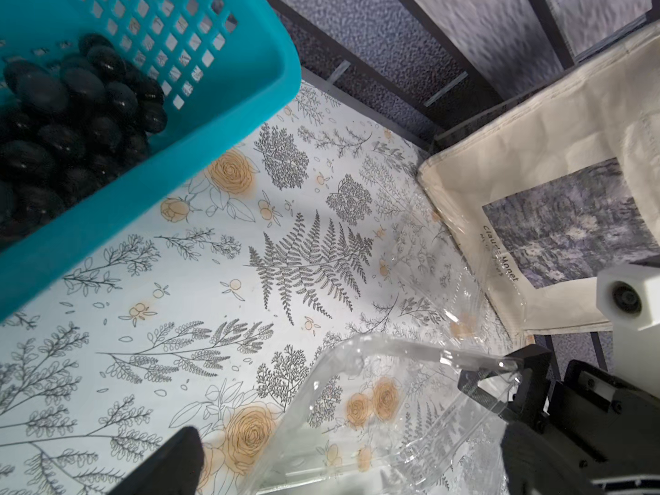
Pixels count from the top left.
### Where should a robot be, right or left of the teal basket near (207, 39), to push it away from the side edge of the picture it's nearest?
left

### If someone looks at this photo as it is, which side, right or left, should they search for the teal basket near (207, 39)?
left

### Would turning the camera left swing it toward or away from the beige tote bag near (574, 190)?
away from

